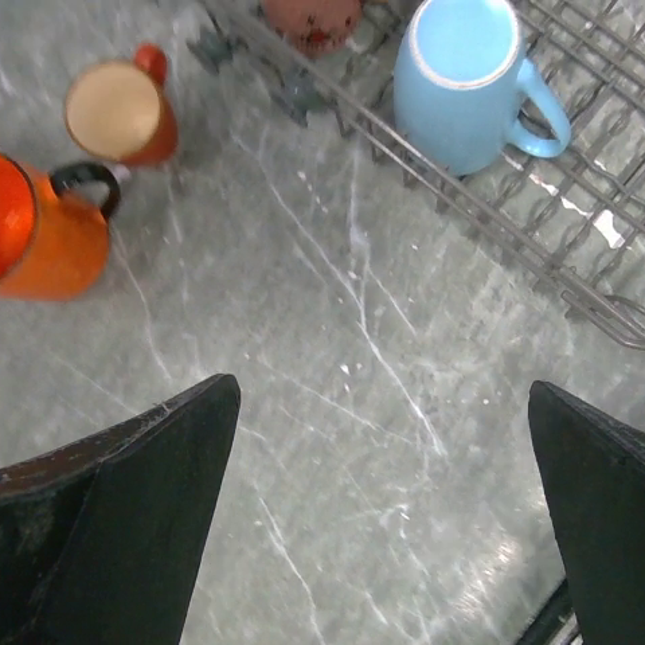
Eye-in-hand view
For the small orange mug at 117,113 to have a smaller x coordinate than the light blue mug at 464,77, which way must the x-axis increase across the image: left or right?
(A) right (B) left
A
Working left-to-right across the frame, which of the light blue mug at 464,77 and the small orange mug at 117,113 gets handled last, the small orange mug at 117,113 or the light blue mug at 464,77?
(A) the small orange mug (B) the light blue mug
B
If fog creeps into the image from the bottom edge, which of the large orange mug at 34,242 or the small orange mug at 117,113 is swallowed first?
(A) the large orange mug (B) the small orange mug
A
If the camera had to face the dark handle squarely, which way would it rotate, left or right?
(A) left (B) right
A
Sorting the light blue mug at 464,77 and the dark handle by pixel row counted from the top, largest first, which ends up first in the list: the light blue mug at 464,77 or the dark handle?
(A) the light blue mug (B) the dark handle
B
